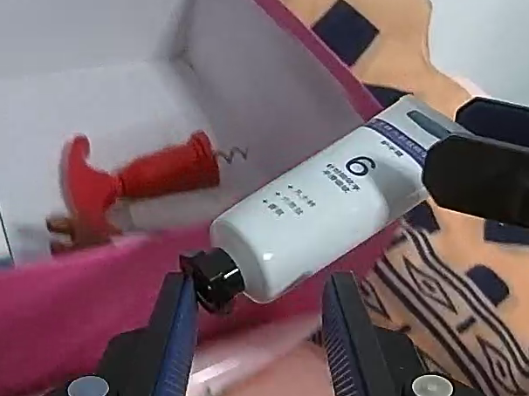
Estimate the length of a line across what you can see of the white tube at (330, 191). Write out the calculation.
True size ≈ 2.7 cm
Edge pixels: (308, 159), (364, 241)
Size in pixels = √((364 − 308)² + (241 − 159)²) = 99 px
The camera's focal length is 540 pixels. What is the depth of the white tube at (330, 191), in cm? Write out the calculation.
Distance = focal length × true size / size in pixels = 540 × 2.7 / 99 = 14.7 cm
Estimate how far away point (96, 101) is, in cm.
35.9
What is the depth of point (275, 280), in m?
0.124
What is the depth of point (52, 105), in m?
0.347
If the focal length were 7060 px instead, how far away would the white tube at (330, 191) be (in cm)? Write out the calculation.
Distance = focal length × true size / size in pixels = 7060 × 2.7 / 99 = 192.5 cm
